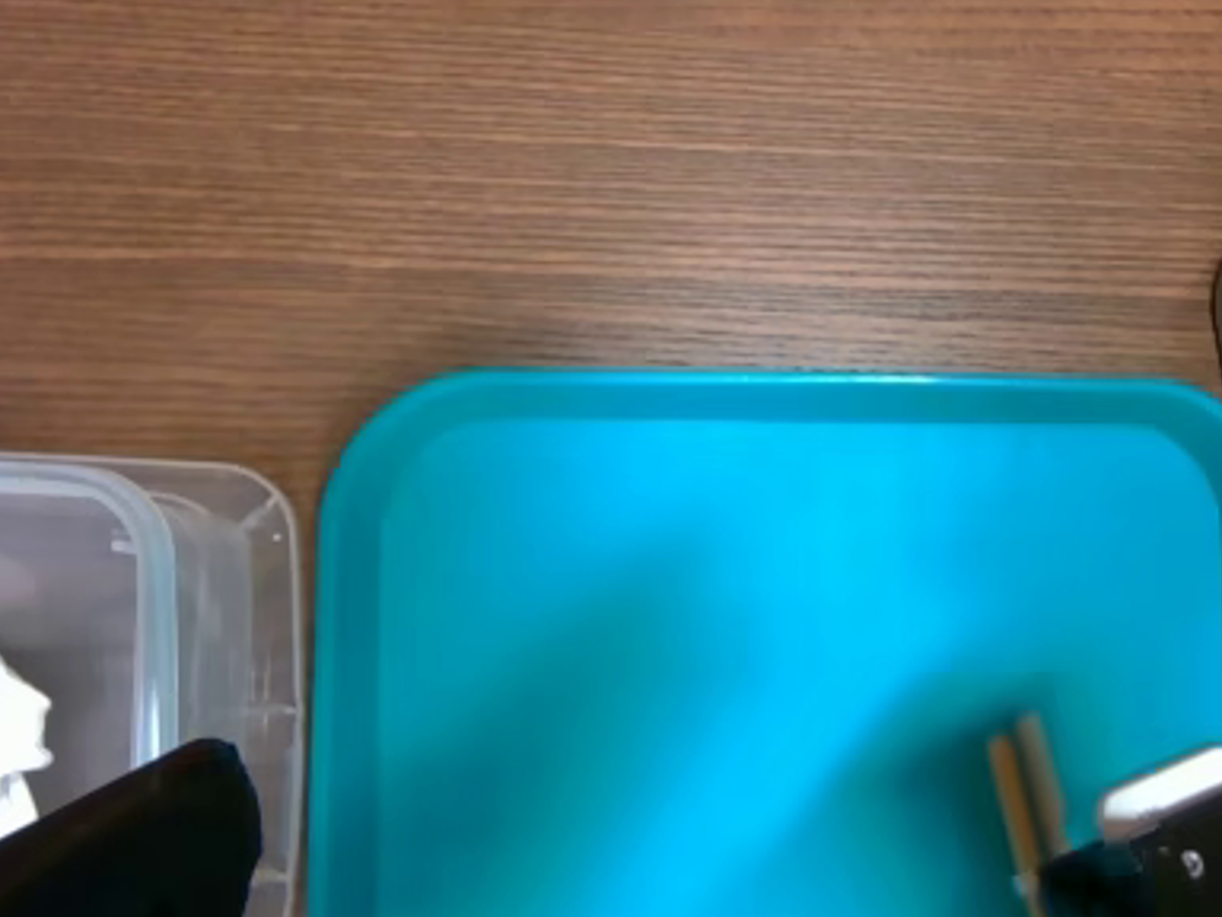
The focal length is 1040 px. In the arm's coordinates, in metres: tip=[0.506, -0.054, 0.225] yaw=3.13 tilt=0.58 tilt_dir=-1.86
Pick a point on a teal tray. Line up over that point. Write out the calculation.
Teal tray: pixel (708, 593)
Spot straight below the gripper: (616, 611)
Gap right in the picture: about 0.027 m
Gap up in the picture: about 0.005 m
Picture right, in the arm's axes = (cos(yaw), sin(yaw)) = (cos(3.13), sin(3.13)) = (-1.000, 0.012)
Picture up, in the arm's axes = (-sin(yaw), cos(yaw)) = (-0.012, -1.000)
Move = gap right * picture right + gap up * picture up = 0.027 * (-1.000, 0.012) + 0.005 * (-0.012, -1.000) = (-0.027, -0.005) m
Target = tip + move = (0.506, -0.054) + (-0.027, -0.005) = (0.479, -0.059) m
Distance to move = sqrt((-0.027)^2 + (-0.005)^2) = 0.027 m
Already lined up (within 0.02 m)? 0.027 >= 0.02, so no
